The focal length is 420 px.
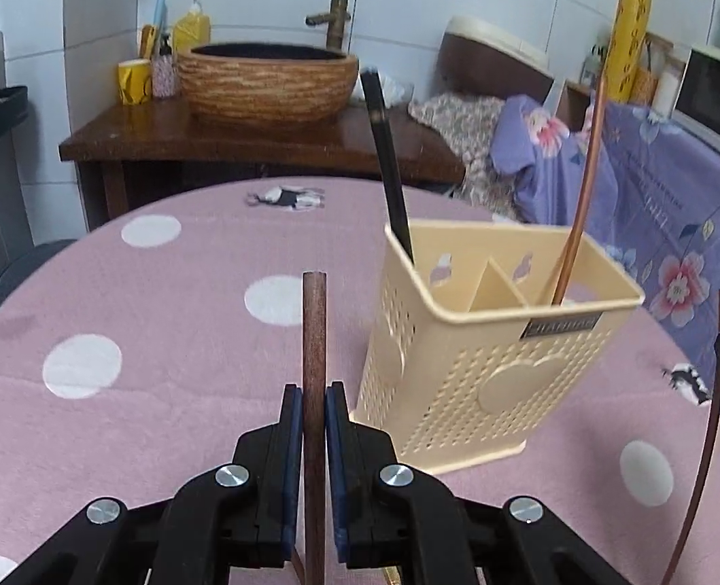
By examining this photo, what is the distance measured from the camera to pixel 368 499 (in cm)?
7.3

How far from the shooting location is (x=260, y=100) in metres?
0.677

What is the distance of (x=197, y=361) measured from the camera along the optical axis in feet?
1.010

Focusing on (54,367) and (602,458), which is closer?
(54,367)

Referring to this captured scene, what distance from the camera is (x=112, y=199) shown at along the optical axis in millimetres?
730

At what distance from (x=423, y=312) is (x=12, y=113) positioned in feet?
2.627

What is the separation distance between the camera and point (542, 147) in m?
0.734

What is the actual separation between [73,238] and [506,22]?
4.332 feet

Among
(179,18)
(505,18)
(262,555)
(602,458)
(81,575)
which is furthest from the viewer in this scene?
(505,18)

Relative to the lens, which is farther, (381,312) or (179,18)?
(179,18)

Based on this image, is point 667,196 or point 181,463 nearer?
point 181,463

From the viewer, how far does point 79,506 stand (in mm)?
192

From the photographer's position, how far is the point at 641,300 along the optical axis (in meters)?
0.195

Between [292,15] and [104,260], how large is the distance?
0.899 metres

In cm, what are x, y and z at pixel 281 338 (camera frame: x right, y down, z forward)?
(-6.5, 3.8, 34.5)

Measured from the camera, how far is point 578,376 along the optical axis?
0.764ft

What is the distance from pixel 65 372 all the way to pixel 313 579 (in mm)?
264

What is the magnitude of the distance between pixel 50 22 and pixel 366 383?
2.815 feet

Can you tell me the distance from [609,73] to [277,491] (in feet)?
4.274

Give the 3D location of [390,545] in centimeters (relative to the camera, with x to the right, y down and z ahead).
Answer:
(0.6, 4.4, 6.4)

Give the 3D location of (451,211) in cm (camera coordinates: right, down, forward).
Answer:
(13.5, -11.7, 59.3)

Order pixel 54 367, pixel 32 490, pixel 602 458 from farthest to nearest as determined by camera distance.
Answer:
pixel 602 458, pixel 54 367, pixel 32 490

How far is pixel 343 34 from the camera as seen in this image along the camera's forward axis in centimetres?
91.4
